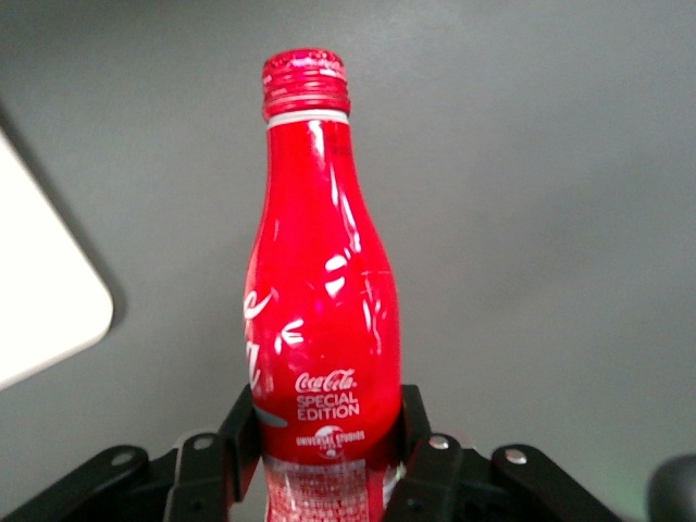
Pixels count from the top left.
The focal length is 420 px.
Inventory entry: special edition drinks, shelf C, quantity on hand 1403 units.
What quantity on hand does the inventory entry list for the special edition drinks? The entry lists 1403 units on hand.
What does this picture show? A shiny red Coca-Cola special edition bottle stands between black gripper fingers against a plain grey surface, with a white object at the left edge.
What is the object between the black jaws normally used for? Holding a drink
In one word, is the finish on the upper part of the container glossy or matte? Glossy
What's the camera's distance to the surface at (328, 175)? 4.6 in
